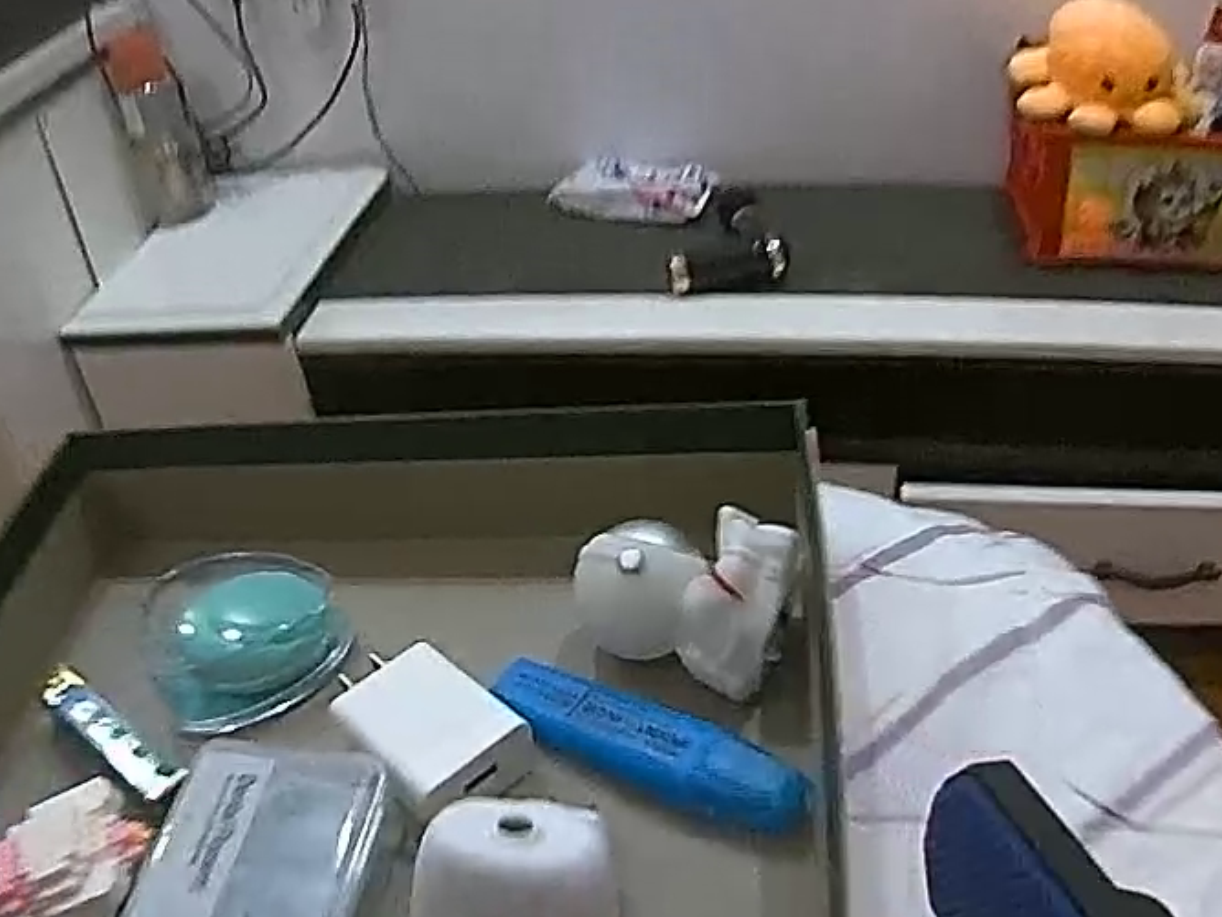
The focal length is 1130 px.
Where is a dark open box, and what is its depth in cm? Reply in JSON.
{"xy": [836, 756], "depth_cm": 25.5}
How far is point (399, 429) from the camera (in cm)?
40.0
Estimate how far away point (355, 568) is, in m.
0.416
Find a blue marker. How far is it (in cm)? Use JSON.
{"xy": [653, 738], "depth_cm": 31.4}
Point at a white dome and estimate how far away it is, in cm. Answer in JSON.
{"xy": [522, 912], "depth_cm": 24.6}
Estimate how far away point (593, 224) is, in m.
1.310
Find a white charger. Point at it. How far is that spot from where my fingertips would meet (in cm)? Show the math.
Where the fingertips would meet: at (457, 763), depth ≈ 12.9 cm
White charger: at (430, 729), depth ≈ 32.2 cm
Ahead = object depth - fingertip depth = 32.2 - 12.9 = 19.3 cm
Right of the fingertips ≈ -0.6 cm
Down from the fingertips ≈ 4.4 cm
Distance = √(ahead² + right² + down²) = √(19.3² + (-0.6)² + 4.4²) = 19.8 cm
